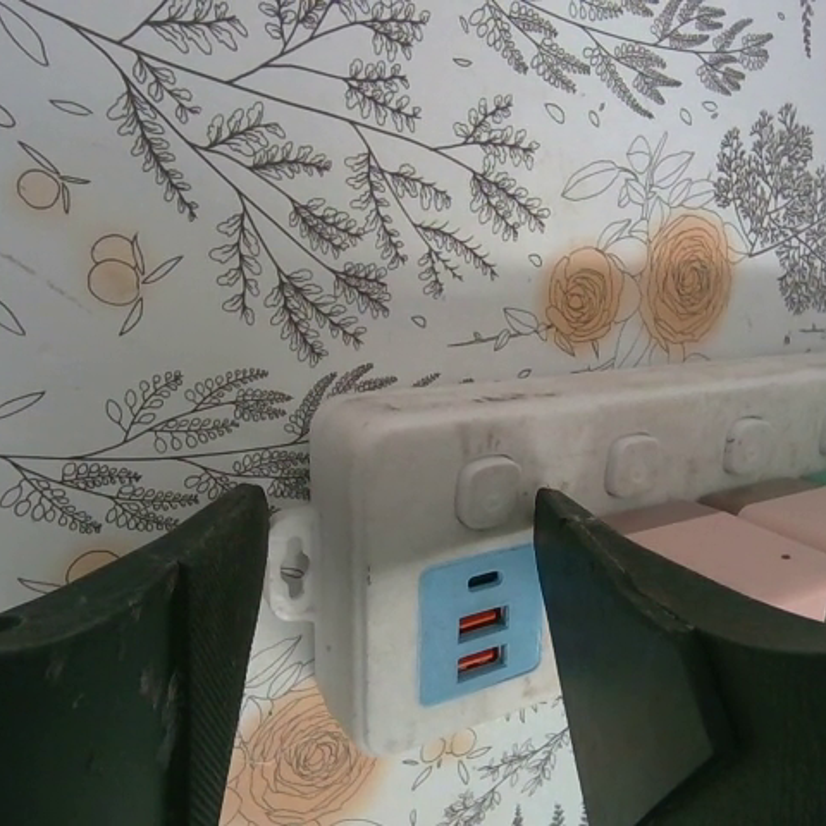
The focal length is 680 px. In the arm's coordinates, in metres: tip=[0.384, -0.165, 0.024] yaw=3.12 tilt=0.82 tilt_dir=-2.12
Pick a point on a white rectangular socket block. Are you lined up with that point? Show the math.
White rectangular socket block: pixel (625, 439)
Going straight down, the gripper lands at: (396, 499)
Error right in the picture ≈ 0.055 m
Error up in the picture ≈ 0.010 m
Picture right, in the arm's axes = (cos(yaw), sin(yaw)) = (cos(3.12), sin(3.12)) = (-1.000, 0.022)
Picture up, in the arm's axes = (-sin(yaw), cos(yaw)) = (-0.022, -1.000)
Move = error right × picture right + error up × picture up = 0.055 × (-1.000, 0.022) + 0.010 × (-0.022, -1.000) = (-0.055, -0.009) m
Goal = tip + move = (0.384, -0.165) + (-0.055, -0.009) = (0.329, -0.174) m
Length of the move = √((-0.055)² + (-0.009)²) = 0.056 m
Lined up (within 0.02 m)? 0.056 ≥ 0.02, so no
